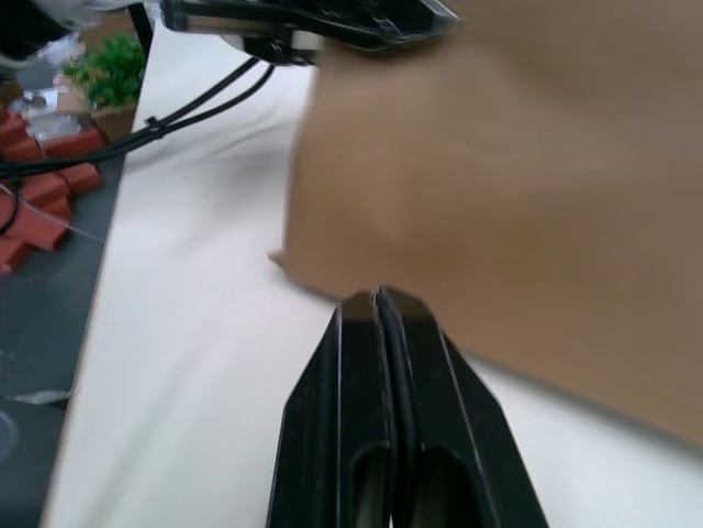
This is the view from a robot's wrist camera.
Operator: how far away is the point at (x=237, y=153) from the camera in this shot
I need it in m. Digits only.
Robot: 0.281
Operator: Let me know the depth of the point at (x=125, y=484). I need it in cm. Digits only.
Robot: 14.7
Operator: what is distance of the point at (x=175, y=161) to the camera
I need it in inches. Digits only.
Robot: 11.0
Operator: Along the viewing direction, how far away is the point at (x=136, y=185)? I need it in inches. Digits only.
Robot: 10.3
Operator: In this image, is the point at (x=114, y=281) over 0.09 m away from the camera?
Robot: Yep.
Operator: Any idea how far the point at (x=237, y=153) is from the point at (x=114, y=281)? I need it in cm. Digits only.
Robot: 11.5
